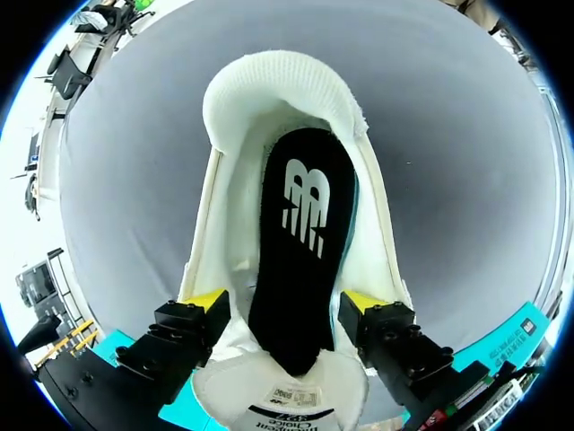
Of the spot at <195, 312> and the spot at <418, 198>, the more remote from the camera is the spot at <418, 198>.
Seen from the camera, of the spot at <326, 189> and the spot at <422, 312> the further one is the spot at <422, 312>.
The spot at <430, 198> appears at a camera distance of 5.4 inches.
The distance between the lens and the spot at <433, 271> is 5.9 inches.
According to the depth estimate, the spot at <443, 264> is 5.7 inches from the camera.
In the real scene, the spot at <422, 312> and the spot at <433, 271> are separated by 2.1 inches, point to point.
